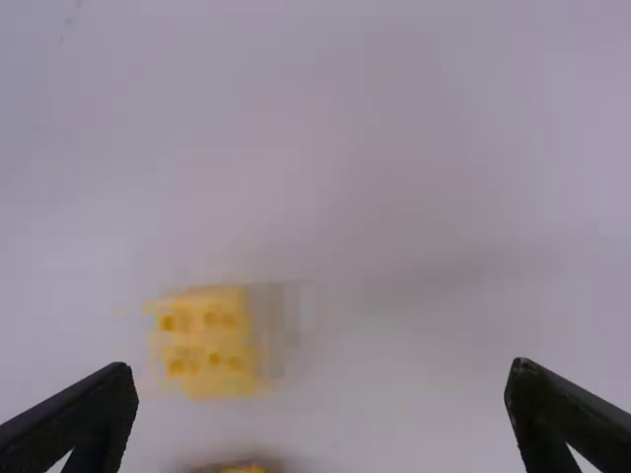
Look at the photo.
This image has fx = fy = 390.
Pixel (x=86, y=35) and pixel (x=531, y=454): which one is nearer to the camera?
pixel (x=531, y=454)
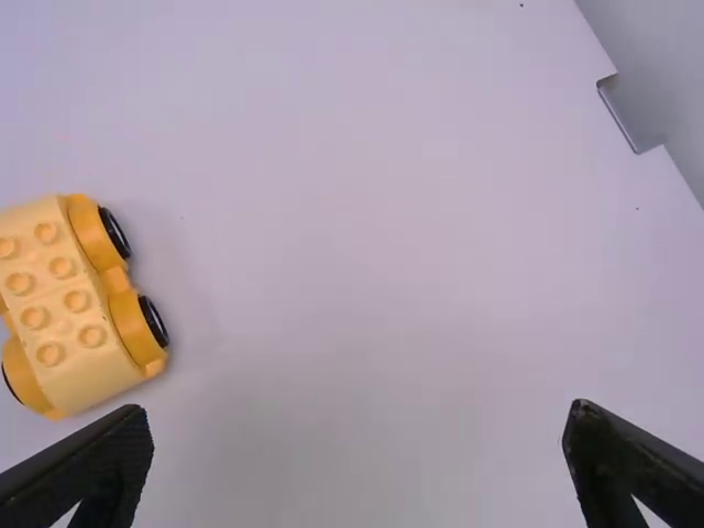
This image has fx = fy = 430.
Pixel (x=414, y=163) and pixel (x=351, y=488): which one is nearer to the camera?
pixel (x=351, y=488)
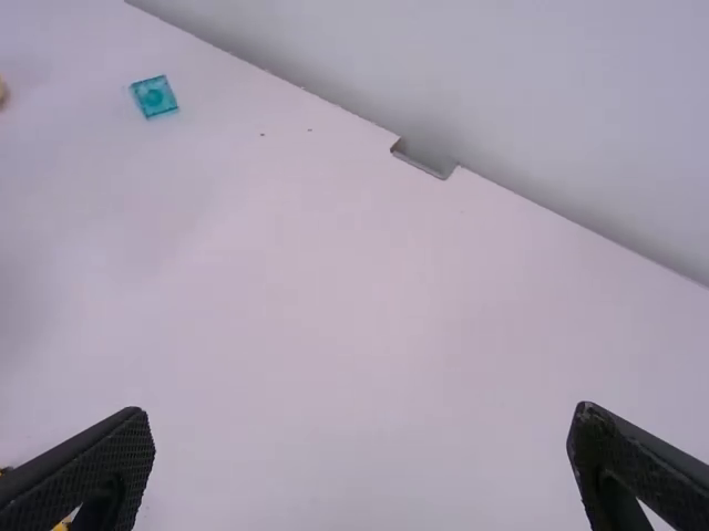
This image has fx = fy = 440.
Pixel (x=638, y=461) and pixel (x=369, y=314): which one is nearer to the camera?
pixel (x=638, y=461)
